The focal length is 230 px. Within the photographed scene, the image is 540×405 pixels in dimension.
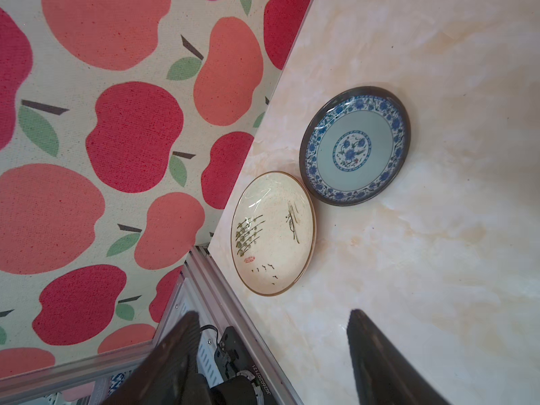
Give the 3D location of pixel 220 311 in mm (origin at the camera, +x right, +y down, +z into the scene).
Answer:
(-97, 199, 454)

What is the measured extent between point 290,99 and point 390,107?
19.2cm

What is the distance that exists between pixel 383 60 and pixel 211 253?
0.448 meters

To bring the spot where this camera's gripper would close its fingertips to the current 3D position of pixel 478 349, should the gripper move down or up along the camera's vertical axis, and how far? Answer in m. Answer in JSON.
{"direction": "down", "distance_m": 0.072}

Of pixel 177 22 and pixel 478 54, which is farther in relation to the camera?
pixel 177 22

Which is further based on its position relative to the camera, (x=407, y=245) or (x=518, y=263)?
(x=407, y=245)

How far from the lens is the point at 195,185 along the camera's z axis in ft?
1.656

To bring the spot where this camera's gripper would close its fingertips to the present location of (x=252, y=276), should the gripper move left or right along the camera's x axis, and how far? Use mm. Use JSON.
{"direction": "left", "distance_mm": 28}

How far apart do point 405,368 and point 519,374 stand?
0.709 ft

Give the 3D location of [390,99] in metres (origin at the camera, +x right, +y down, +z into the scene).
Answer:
(0.146, -0.117, 0.267)

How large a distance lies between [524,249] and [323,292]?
0.199m

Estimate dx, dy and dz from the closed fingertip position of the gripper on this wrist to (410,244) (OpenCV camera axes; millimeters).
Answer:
(151, -5, 148)

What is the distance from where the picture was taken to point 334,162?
0.322 meters

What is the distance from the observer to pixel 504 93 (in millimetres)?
208

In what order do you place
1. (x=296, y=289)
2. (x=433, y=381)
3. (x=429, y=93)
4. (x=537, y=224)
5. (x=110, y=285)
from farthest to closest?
1. (x=110, y=285)
2. (x=296, y=289)
3. (x=429, y=93)
4. (x=433, y=381)
5. (x=537, y=224)

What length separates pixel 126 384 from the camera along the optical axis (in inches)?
2.49

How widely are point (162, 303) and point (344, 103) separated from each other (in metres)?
0.604

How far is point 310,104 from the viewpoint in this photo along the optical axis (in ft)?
1.233

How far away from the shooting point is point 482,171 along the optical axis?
8.32 inches

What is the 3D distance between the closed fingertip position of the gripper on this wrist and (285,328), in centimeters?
27.5

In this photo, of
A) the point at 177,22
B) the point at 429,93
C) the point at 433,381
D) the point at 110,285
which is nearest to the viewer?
the point at 433,381

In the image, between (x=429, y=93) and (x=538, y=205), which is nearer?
(x=538, y=205)

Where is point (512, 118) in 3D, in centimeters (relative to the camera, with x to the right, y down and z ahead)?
(22.3, -7.2, 20.3)

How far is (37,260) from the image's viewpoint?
39.1cm

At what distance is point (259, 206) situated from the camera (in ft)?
1.354

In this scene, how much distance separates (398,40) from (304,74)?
152mm

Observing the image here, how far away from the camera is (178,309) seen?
0.560 meters
